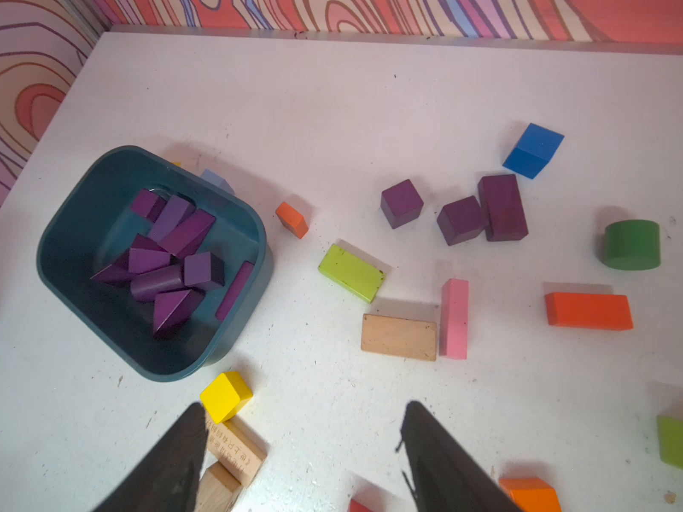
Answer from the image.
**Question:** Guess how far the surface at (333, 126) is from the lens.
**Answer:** Estimated at 36.1 centimetres.

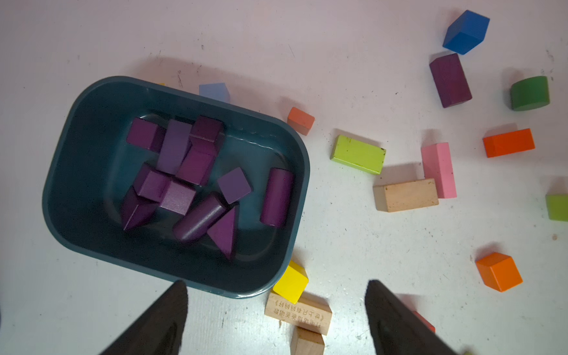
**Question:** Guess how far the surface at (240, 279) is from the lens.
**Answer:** Estimated at 22.3 centimetres.

